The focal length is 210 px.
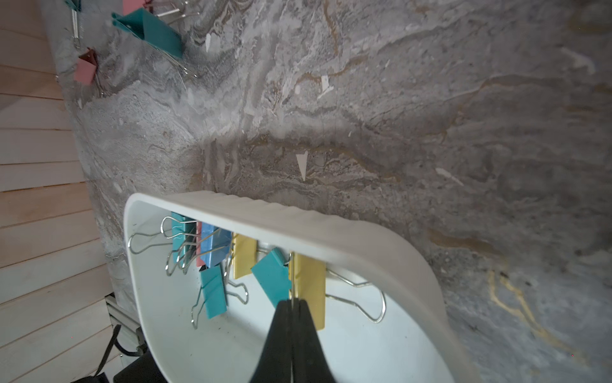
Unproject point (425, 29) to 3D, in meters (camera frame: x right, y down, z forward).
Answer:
(0.063, -0.071, 0.102)

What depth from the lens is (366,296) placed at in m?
0.141

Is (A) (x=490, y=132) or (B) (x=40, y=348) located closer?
(A) (x=490, y=132)

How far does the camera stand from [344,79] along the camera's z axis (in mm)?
127

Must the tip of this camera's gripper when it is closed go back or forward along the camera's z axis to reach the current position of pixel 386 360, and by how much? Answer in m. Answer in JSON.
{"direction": "forward", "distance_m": 0.045}

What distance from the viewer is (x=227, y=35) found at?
170mm

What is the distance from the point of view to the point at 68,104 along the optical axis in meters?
0.442

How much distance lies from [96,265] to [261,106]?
64.5 cm

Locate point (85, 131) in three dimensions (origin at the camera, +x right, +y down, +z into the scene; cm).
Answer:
(-39.8, -10.2, 40.9)

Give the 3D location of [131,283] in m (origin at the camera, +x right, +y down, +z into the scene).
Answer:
(-0.313, 0.171, 0.412)

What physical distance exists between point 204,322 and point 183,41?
0.263 m

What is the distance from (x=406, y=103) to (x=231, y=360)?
24.2cm

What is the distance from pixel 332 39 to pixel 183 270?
0.751 ft

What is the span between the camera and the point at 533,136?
0.089 m

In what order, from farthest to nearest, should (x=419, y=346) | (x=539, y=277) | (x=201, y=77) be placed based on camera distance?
(x=201, y=77) > (x=419, y=346) > (x=539, y=277)

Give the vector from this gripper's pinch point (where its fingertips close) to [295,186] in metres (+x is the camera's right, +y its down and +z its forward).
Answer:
(0.001, -0.052, 0.064)

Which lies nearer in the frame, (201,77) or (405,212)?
(405,212)

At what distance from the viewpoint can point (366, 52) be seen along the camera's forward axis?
0.385ft

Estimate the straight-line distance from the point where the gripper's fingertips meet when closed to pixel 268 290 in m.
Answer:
0.076

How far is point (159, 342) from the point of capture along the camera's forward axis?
0.203m

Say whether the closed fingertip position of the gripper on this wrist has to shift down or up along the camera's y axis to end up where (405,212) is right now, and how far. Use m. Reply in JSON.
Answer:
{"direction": "up", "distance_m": 0.038}

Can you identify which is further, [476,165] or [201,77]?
[201,77]

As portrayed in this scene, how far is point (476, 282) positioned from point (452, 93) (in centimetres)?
8.8

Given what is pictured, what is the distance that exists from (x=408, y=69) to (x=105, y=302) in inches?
30.19

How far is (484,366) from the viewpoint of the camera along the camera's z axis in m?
0.112

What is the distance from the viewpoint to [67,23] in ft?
1.193

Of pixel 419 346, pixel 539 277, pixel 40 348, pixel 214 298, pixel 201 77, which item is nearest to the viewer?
pixel 539 277
